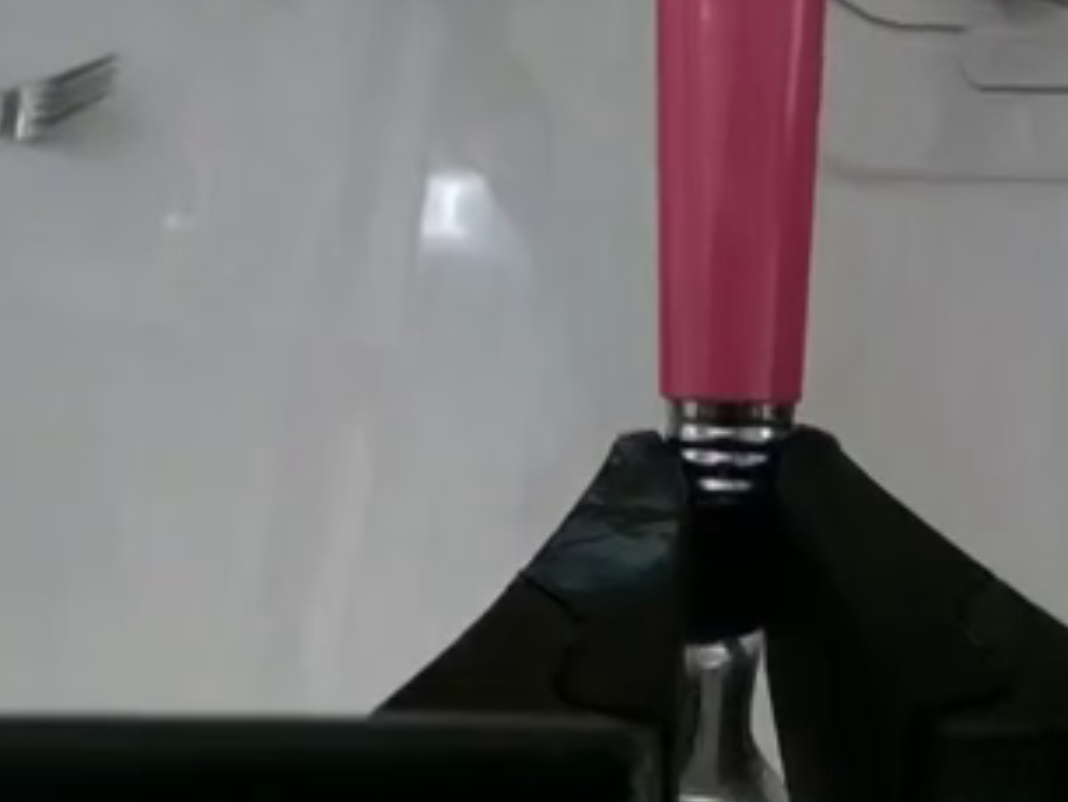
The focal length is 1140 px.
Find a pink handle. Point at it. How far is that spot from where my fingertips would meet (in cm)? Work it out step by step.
Where the fingertips would meet: pixel (702, 503), depth ~ 11.0 cm
Pink handle: pixel (730, 50), depth ~ 9.7 cm
Forward = object depth - fingertip depth = 9.7 - 11.0 = -1.3 cm
Right of the fingertips ~ 0.1 cm
Down from the fingertips ~ -4.1 cm
Straight-line distance = sqrt(forward**2 + right**2 + down**2) = sqrt((-1.3)**2 + 0.1**2 + (-4.1)**2) = 4.3 cm
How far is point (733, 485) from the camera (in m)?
0.10
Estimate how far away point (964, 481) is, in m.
0.40
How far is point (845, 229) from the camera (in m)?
0.44
